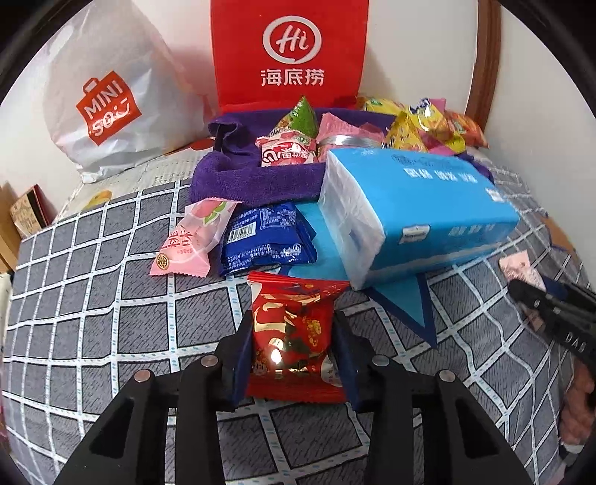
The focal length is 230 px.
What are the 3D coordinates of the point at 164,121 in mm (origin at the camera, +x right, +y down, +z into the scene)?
(-177, -188, 235)

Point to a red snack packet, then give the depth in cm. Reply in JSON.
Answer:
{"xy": [294, 336], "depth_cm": 9.5}

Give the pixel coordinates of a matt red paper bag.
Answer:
(289, 52)

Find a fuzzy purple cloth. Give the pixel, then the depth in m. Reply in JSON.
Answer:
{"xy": [246, 179], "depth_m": 0.155}

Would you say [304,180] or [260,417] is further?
[304,180]

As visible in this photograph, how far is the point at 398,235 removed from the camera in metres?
0.099

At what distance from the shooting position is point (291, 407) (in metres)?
0.093

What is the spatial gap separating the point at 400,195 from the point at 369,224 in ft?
0.082

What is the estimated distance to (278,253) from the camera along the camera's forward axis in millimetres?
138

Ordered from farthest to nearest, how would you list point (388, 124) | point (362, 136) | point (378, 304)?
point (388, 124) > point (362, 136) > point (378, 304)

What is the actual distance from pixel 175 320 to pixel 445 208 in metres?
0.170

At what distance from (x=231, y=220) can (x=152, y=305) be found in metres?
0.083

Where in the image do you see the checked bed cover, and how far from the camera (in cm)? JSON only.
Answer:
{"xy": [112, 336], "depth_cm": 10.7}

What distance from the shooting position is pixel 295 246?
0.456 ft

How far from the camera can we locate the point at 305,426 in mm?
87

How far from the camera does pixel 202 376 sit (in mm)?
66

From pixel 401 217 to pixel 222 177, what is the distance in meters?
0.122

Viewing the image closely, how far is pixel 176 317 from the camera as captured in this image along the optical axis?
0.123m

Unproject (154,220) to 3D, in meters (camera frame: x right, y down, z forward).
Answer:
(-0.120, -0.033, 0.169)

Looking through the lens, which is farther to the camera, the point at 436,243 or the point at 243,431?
the point at 436,243

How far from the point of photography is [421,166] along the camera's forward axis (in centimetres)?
12.9
